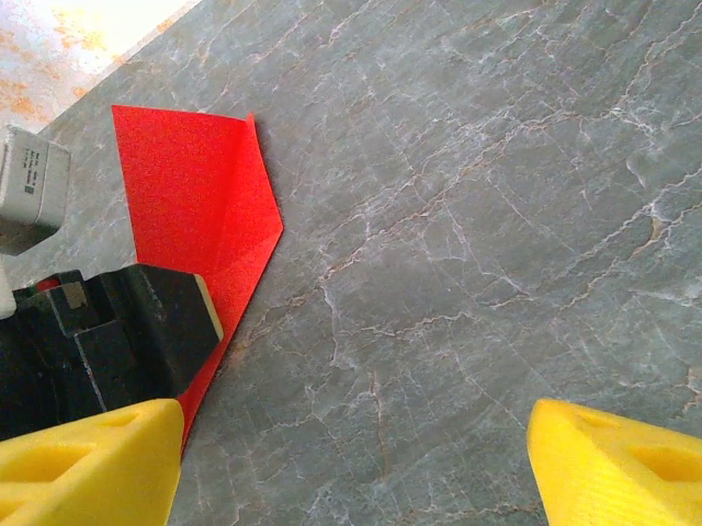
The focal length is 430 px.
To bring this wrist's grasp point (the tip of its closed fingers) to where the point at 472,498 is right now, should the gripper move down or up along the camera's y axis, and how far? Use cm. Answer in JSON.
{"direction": "down", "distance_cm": 4.9}

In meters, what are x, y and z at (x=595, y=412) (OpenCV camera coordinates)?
(0.047, 0.030, 0.083)

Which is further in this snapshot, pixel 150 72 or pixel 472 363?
pixel 150 72

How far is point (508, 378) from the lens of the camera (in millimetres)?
156

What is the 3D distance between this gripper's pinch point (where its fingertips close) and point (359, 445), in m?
0.093

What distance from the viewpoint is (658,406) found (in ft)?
0.432

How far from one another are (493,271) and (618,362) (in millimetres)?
53

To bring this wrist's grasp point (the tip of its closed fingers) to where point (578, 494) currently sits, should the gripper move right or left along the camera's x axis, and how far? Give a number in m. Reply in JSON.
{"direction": "right", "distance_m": 0.039}

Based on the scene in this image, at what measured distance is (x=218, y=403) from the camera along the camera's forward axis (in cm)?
22.3

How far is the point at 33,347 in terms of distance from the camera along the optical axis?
0.154 meters

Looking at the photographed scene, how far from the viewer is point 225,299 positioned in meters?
0.243

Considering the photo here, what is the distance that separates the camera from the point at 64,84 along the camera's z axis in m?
0.479

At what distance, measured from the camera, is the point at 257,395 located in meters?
0.212

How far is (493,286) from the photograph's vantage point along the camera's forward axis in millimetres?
170

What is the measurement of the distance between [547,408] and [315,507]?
0.130 metres

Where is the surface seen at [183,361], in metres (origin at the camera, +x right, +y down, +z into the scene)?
(-0.075, 0.044, 0.187)

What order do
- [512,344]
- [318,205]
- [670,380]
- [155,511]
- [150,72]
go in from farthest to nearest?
[150,72], [318,205], [512,344], [670,380], [155,511]

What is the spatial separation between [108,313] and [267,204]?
0.349ft

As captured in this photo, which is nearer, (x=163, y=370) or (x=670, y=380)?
(x=670, y=380)

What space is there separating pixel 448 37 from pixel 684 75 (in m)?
0.111

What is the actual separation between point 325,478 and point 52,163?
178mm

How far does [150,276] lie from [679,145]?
214 mm

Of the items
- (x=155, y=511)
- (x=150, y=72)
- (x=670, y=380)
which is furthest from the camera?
(x=150, y=72)

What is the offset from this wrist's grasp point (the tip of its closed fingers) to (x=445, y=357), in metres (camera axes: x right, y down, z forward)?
(0.036, 0.004, 0.077)

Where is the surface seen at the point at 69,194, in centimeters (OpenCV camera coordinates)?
(-27.1, -6.2, 40.3)

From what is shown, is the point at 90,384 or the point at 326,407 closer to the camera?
the point at 90,384

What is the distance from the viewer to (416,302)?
0.185 meters
